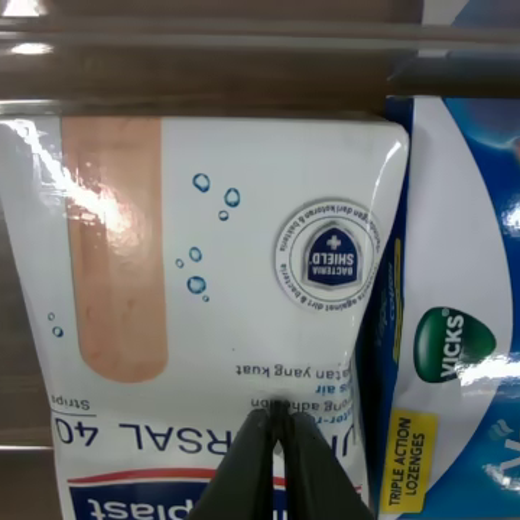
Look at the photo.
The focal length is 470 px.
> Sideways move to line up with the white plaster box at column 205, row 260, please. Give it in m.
0.016m to the left.
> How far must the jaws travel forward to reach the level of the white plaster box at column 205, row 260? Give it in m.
0.009m.
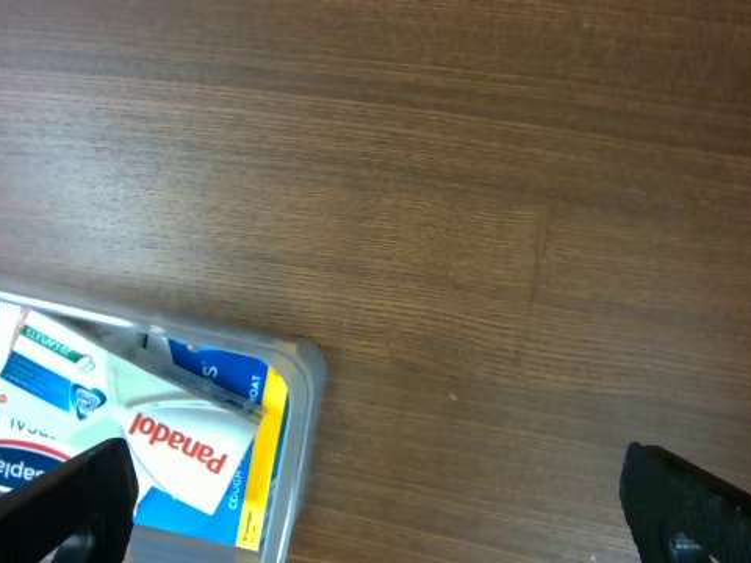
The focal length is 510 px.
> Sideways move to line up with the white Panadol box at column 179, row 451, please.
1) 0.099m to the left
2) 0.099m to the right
1
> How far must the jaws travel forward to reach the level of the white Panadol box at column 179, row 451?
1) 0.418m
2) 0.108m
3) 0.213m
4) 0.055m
2
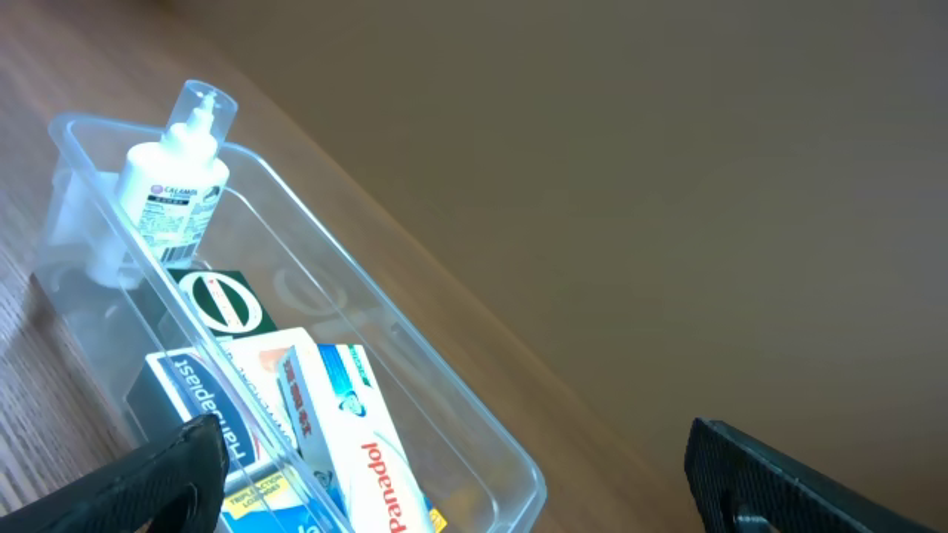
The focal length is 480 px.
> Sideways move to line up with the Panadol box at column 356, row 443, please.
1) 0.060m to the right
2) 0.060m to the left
2
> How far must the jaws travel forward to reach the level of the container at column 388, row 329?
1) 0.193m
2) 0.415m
1
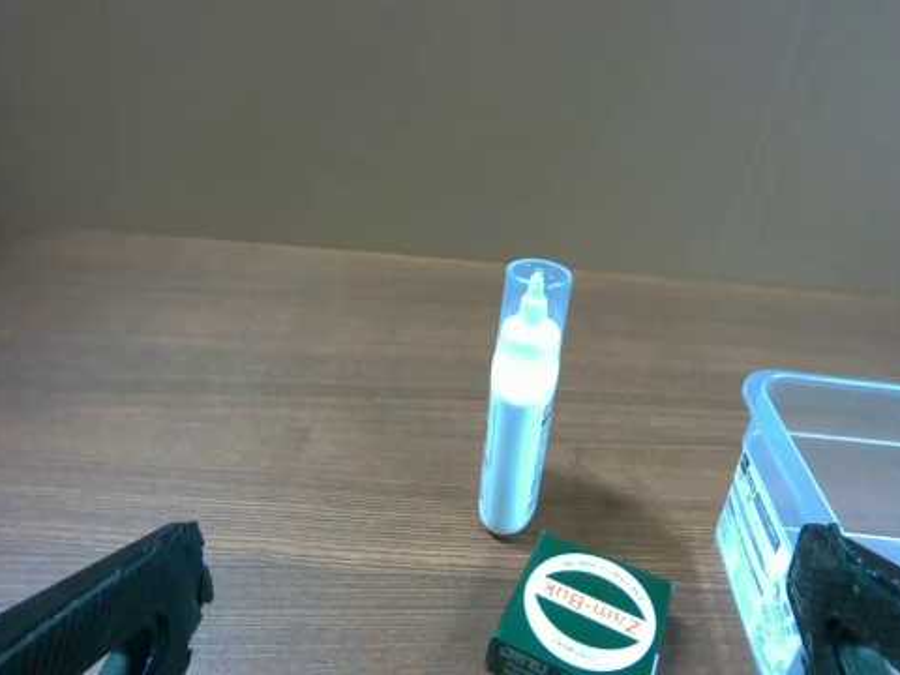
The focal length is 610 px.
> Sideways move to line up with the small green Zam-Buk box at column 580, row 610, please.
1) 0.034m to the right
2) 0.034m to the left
1
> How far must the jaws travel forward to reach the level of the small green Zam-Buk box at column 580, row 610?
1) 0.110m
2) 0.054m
1
